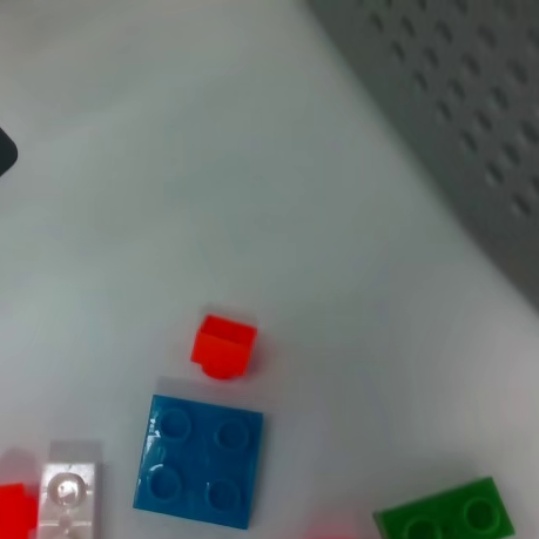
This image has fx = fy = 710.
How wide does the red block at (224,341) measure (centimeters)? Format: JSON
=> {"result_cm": 1.5}
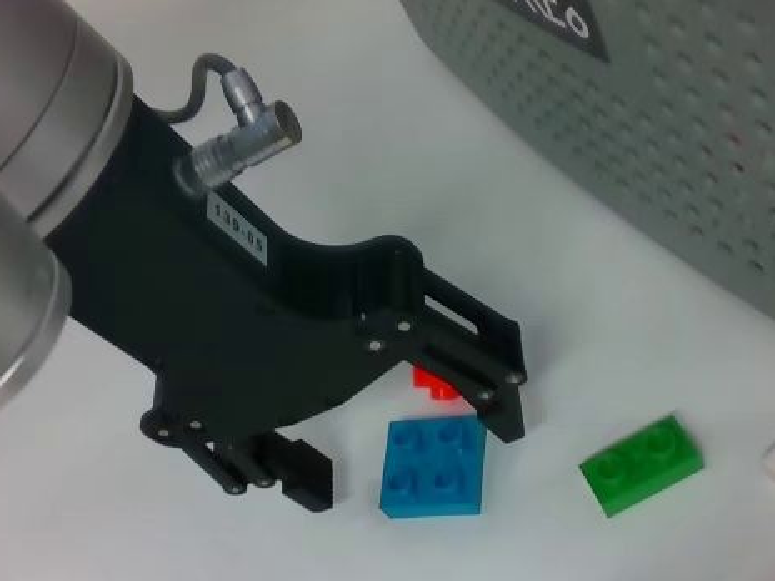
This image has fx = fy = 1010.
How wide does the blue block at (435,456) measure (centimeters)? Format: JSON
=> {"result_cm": 3.2}
